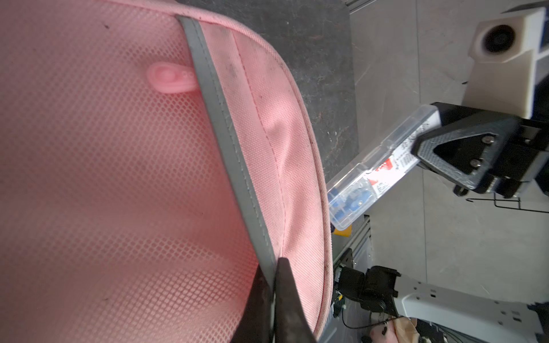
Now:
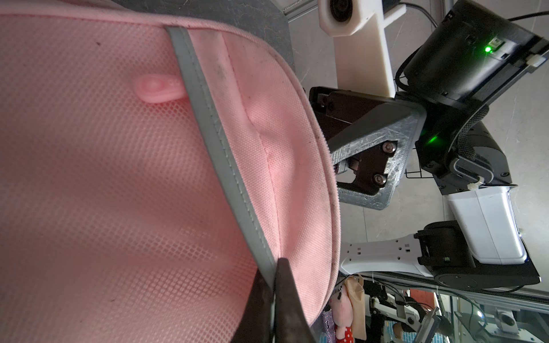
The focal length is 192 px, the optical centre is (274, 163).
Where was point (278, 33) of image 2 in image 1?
[338, 26]
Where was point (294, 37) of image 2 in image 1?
[355, 31]
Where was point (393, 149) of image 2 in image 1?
moved
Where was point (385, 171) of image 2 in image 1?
moved
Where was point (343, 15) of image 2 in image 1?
moved
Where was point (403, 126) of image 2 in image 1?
moved
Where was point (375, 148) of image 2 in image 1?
moved
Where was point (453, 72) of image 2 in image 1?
moved
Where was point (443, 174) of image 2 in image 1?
moved
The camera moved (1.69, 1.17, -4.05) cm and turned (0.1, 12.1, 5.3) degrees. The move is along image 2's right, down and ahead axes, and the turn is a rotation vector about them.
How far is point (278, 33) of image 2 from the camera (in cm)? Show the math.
Match in image 1: (338, 26)
Lens distortion: small, but non-square pixels can throw off triangulation
Depth ≈ 64.3 cm
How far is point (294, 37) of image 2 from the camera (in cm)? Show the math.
Match in image 1: (355, 31)
Lens distortion: small, but non-square pixels can throw off triangulation
Depth ≈ 78.0 cm
